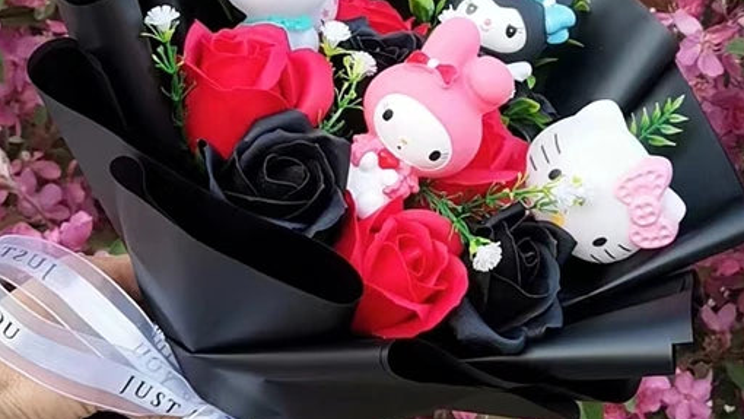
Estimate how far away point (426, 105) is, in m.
0.597
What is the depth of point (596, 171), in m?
0.621
